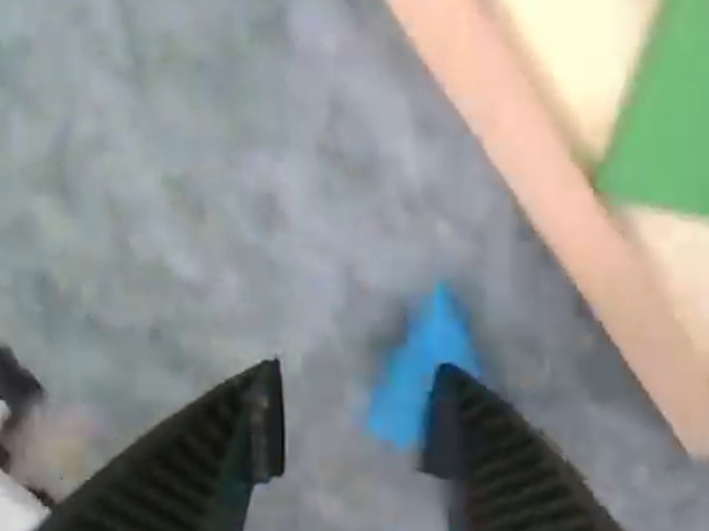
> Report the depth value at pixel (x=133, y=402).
Its depth is about 158 mm.
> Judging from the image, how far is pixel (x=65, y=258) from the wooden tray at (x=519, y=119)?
Just about 87 mm.
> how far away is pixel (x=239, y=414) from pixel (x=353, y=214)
About 39 mm, straight-line.
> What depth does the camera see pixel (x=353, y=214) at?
128 mm from the camera.
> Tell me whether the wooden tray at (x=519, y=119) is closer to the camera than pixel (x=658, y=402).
Yes.
